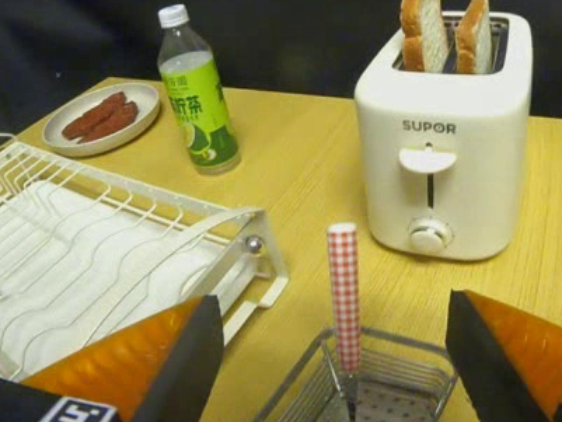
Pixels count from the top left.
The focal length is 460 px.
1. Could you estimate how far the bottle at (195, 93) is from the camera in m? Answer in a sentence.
The distance from the camera to the bottle at (195, 93) comes out to 0.438 m.
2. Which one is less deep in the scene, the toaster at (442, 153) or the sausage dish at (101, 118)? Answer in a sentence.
Between the sausage dish at (101, 118) and the toaster at (442, 153), the nearer to the camera turns out to be the toaster.
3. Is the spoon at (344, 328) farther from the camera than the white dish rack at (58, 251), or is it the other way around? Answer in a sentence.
Comparing how far the spoon at (344, 328) and the white dish rack at (58, 251) are from the camera, the farther is the white dish rack.
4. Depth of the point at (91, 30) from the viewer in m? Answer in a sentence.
From where the picture was taken, the point at (91, 30) is about 0.826 m away.
